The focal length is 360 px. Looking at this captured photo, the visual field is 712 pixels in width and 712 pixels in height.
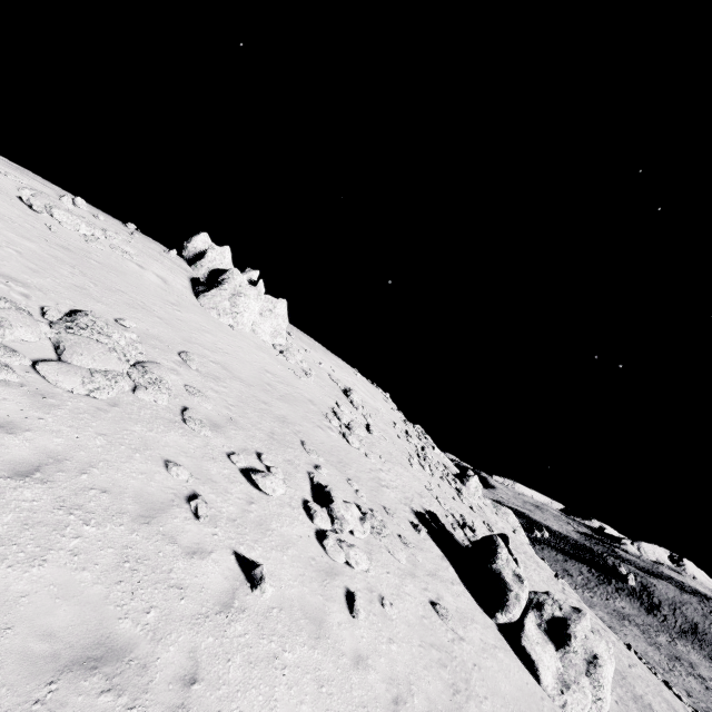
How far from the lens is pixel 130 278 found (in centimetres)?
1633

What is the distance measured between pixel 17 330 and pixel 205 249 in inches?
745

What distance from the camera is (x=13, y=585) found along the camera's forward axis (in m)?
4.74

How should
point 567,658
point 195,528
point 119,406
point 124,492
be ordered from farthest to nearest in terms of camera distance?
point 567,658
point 119,406
point 195,528
point 124,492

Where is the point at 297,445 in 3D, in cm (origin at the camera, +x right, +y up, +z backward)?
(-235, -360, -1432)

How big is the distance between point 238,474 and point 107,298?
28.2 feet

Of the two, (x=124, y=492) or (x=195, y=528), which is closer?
(x=124, y=492)

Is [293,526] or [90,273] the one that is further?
[90,273]

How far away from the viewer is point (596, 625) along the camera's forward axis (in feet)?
90.9

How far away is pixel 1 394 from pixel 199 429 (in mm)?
4328

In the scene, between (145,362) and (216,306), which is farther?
(216,306)

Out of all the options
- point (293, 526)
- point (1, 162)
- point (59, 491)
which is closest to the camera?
point (59, 491)

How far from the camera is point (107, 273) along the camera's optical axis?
15055 millimetres

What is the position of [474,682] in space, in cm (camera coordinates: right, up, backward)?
(326, -899, -980)

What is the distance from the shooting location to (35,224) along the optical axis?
1438 cm

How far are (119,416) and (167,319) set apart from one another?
7669mm

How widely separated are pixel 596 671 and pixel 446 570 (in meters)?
6.01

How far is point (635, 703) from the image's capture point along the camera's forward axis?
17.8 metres

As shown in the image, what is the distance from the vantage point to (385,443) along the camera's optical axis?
24.9 m

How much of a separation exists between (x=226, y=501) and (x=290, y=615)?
117 inches

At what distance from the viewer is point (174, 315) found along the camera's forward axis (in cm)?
1623

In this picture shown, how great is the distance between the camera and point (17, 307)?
9047mm

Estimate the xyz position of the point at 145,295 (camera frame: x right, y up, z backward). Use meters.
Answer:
(-9.39, 2.70, -15.86)
